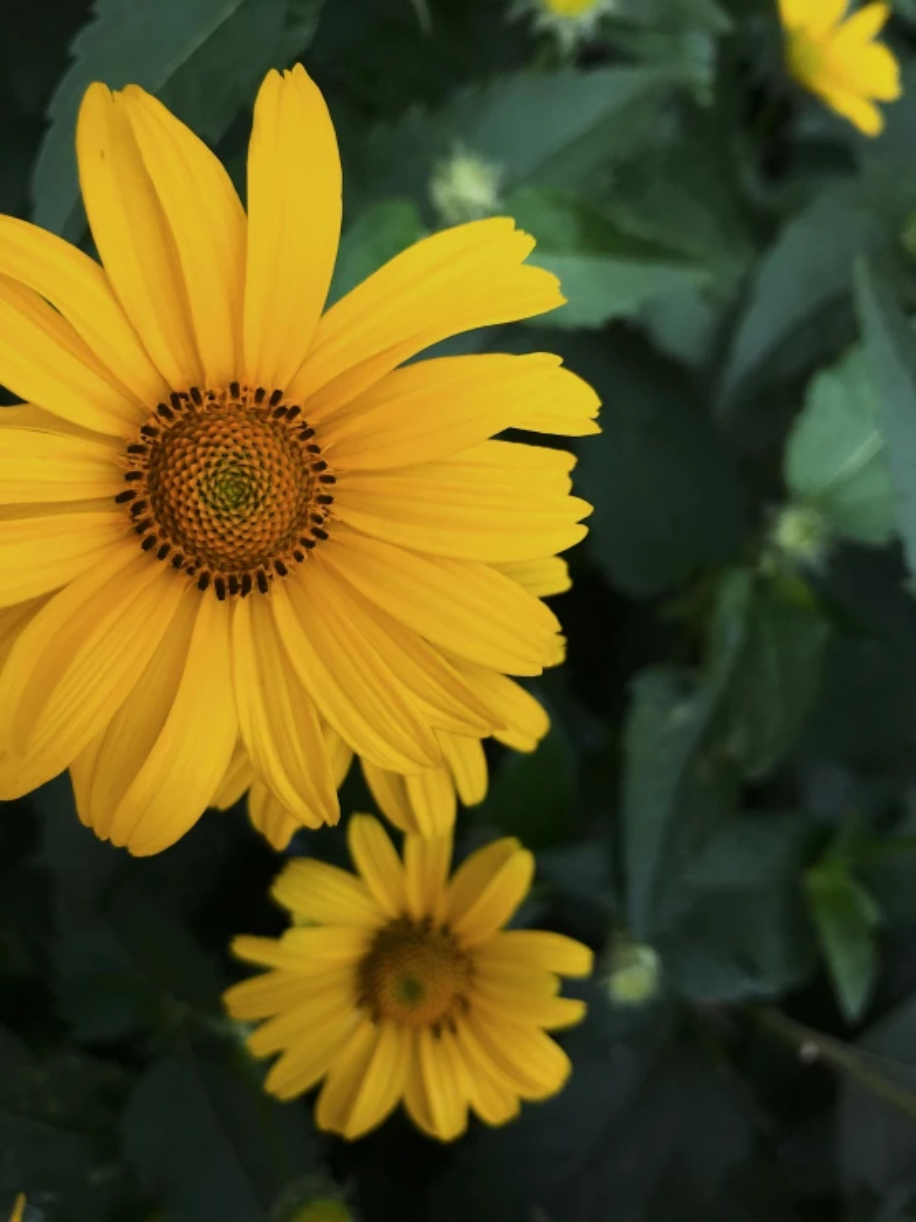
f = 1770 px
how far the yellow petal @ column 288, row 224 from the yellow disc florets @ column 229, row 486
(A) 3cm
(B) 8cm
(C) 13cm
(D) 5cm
A
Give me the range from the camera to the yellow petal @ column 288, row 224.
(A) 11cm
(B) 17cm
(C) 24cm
B
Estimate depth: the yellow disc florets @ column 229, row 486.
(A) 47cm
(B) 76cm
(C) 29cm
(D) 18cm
D
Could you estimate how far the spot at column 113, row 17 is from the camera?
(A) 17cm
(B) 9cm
A
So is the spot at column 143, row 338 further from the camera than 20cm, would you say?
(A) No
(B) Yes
A
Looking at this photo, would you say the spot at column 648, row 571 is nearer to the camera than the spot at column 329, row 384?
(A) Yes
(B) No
B
